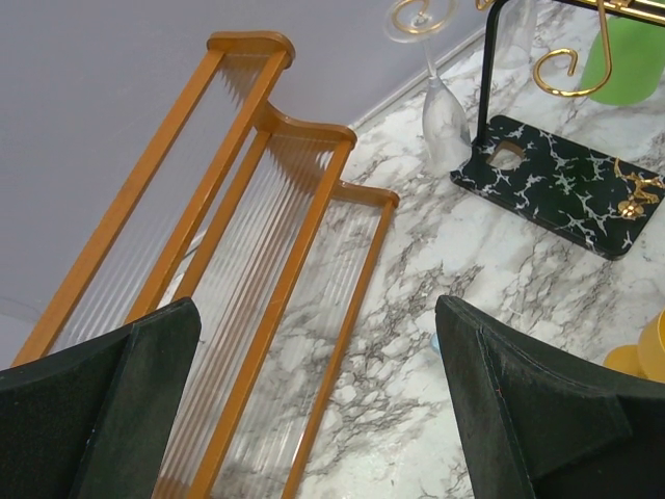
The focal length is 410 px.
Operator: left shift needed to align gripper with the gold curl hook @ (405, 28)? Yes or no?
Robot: no
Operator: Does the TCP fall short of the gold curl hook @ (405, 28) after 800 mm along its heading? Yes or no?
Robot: no
